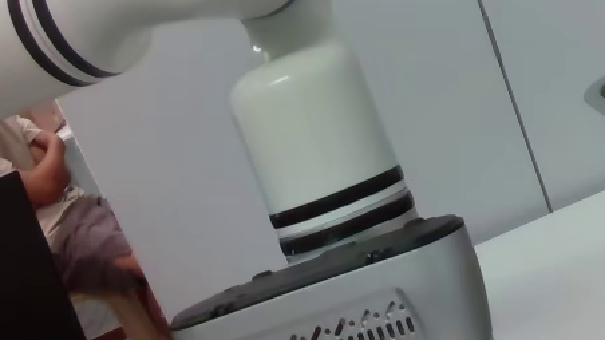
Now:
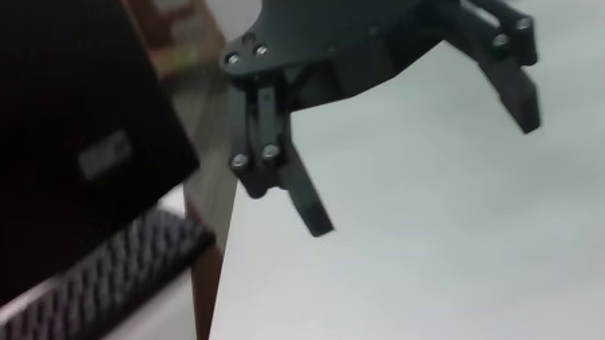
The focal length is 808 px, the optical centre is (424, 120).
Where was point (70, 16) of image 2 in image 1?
[16, 313]
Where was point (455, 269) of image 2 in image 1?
out of view
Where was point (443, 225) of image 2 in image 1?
out of view
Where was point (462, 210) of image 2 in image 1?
out of view
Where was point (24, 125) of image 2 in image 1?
out of view
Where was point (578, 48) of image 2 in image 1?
[507, 291]
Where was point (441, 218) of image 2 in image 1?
out of view
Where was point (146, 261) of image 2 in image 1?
out of view
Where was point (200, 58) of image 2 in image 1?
out of view
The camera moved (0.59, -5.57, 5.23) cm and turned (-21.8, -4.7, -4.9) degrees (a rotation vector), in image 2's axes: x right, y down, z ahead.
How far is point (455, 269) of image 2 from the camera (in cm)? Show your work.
In image 1: out of view, so can't triangulate
Estimated depth: about 48.6 cm
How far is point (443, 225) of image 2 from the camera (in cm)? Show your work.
In image 1: out of view, so can't triangulate
Estimated depth: about 52.0 cm
